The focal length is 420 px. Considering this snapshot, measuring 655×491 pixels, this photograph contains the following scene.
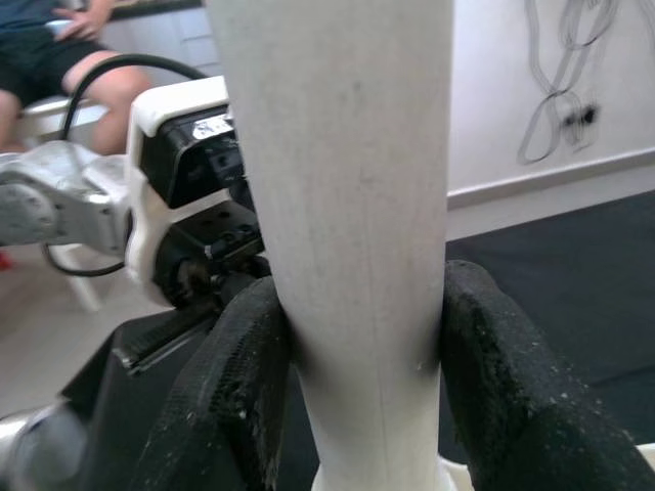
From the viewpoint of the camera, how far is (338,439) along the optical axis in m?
0.096

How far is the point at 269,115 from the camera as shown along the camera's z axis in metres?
0.060

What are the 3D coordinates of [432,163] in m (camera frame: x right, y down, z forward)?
(0.016, -0.012, 0.063)

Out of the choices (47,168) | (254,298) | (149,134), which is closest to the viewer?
(254,298)

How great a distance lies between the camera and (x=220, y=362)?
6.7cm

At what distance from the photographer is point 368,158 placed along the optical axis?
0.197 feet

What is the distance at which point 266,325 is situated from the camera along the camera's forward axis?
2.99 inches

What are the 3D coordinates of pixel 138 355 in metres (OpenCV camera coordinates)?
(-0.078, 0.046, 0.177)

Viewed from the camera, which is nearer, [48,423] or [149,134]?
[149,134]

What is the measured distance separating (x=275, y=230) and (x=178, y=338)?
0.135 metres

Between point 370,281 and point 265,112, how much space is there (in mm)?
31

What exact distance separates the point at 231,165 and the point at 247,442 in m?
0.136

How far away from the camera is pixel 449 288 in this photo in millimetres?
81

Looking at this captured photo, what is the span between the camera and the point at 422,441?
0.098 metres

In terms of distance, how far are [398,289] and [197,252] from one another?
5.18 inches

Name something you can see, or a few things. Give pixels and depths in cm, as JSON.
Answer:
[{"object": "seated person", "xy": [61, 40], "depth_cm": 102.4}]

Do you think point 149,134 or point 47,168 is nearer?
point 149,134

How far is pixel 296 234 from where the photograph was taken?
0.222 feet
